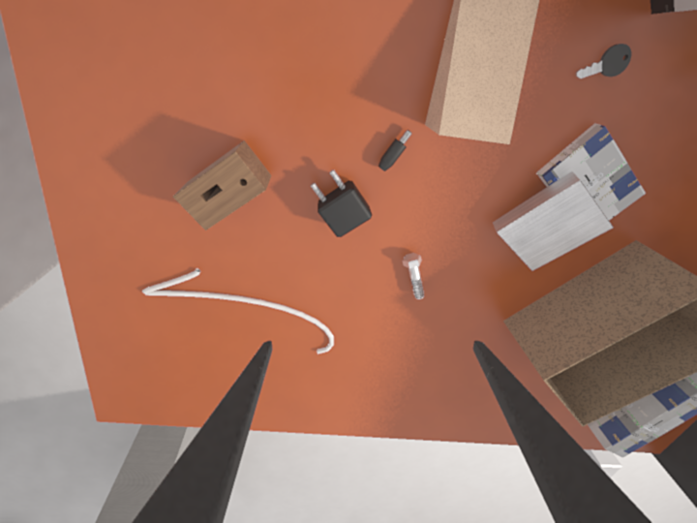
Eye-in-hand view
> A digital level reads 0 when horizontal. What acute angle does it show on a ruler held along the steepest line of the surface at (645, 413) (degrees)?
Approx. 90°.
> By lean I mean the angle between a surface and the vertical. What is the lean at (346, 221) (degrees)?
Approx. 90°.
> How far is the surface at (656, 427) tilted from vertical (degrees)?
Approx. 90°.
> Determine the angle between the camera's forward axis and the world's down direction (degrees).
Approx. 31°.
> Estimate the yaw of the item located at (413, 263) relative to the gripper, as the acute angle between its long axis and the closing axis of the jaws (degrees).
Approx. 75°.
